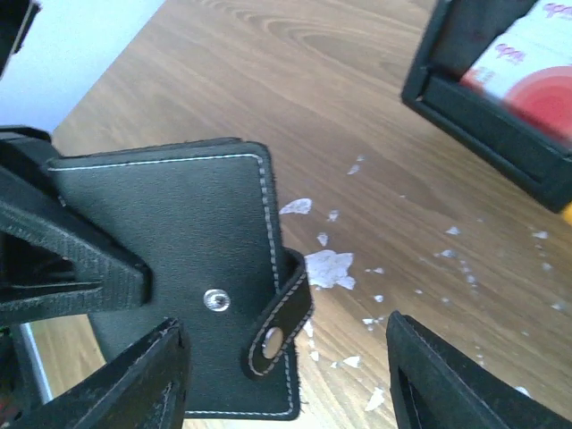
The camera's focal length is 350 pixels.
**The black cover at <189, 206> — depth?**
110 mm

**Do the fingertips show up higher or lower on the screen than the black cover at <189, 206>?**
Lower

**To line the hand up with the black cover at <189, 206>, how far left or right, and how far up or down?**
Left by 31 mm; up by 26 mm

